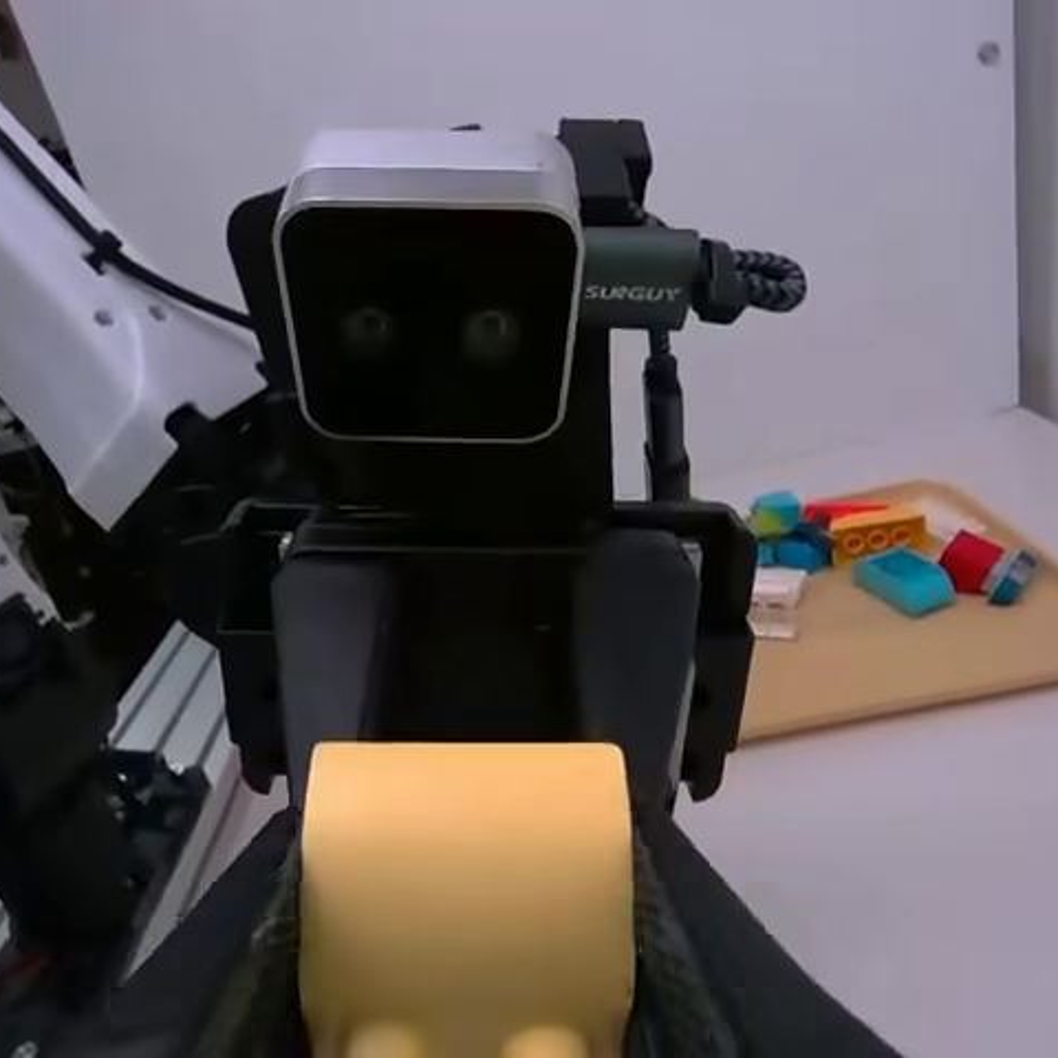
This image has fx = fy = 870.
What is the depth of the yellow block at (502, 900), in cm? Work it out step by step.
Real size ≈ 3.0 cm
Endpoints: (303, 900), (631, 900)
Size in pixels = 631 - 303 = 328 px
Depth = focal length · real size / size in pixels = 870 · 3.0 / 328 = 8.0 cm
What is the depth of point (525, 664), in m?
0.134
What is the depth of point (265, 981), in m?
0.071
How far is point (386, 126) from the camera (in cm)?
70.2
